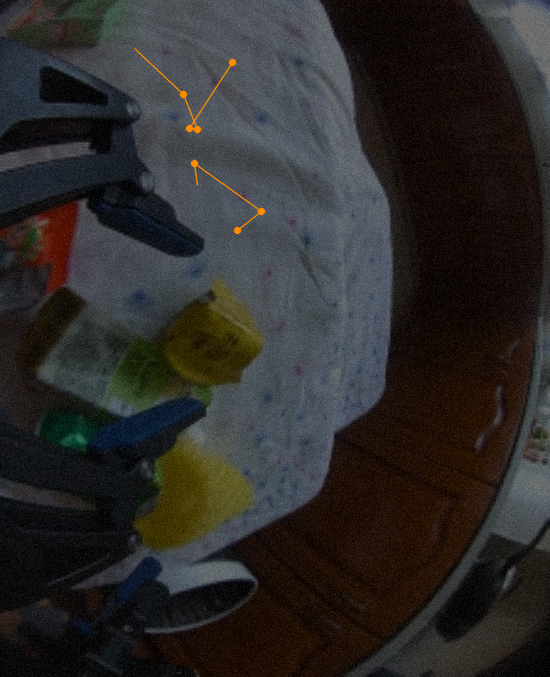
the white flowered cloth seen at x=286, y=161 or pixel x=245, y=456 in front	The white flowered cloth seen at x=286, y=161
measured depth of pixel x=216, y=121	5.5 inches
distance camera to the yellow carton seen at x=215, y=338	5.3 inches
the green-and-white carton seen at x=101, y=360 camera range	4.7 inches
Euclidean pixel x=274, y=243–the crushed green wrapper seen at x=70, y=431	7.2 inches
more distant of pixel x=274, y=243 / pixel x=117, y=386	Pixel x=274, y=243
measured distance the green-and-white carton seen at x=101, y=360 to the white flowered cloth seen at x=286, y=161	7.4 inches
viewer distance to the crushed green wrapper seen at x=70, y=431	4.0 inches
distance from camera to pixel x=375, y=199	13.6 inches
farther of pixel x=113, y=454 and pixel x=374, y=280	Pixel x=374, y=280
